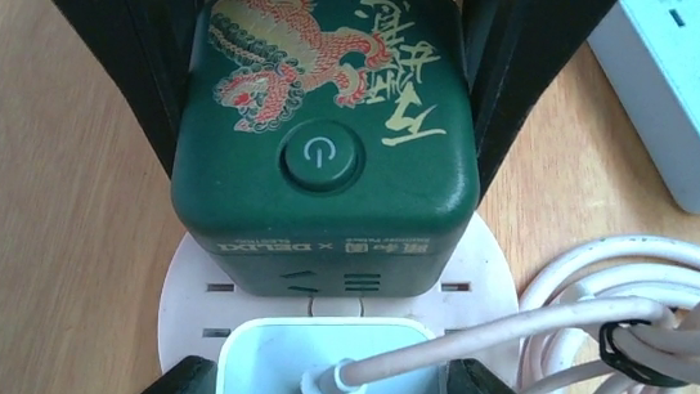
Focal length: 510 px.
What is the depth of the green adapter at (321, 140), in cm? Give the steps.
Actual size ≈ 5.4 cm
Edges: (179, 140), (474, 140)
Apparent size = 474 - 179 = 295 px
Distance = focal length × actual size / apparent size = 510 × 5.4 / 295 = 9.3 cm
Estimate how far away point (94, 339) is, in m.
0.167
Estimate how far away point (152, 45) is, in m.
0.085
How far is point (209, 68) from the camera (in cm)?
9.7
